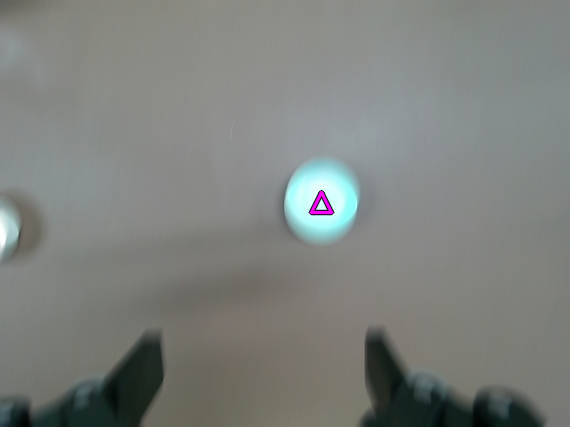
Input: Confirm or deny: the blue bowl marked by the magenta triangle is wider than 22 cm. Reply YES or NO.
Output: NO
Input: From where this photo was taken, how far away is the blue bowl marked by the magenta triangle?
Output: 59.3 cm
